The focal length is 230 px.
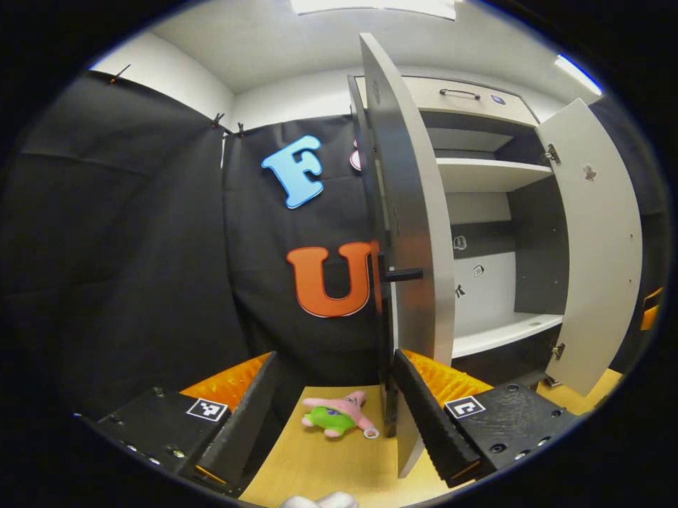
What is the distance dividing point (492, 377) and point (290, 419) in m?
0.684

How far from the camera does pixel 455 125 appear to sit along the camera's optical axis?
42.2cm

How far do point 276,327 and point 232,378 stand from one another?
0.811 metres

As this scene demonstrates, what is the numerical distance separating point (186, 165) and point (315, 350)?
0.944 meters

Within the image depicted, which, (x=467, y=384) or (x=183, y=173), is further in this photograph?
(x=183, y=173)

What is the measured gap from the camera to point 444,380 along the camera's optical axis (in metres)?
0.093

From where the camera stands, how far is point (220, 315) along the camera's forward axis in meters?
0.688

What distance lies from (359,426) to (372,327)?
1.492 ft

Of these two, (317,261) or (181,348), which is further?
(317,261)

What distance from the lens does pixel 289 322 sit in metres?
0.850

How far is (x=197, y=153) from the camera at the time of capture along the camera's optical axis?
63.9 cm

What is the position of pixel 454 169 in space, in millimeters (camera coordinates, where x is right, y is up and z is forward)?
(235, 197, 389)

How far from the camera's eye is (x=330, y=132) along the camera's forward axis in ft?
2.806

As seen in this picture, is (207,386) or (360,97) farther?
(360,97)

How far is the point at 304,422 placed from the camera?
48.7 centimetres

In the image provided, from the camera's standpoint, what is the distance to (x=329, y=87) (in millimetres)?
1079

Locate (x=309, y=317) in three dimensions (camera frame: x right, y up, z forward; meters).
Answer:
(-0.116, -0.283, 0.856)
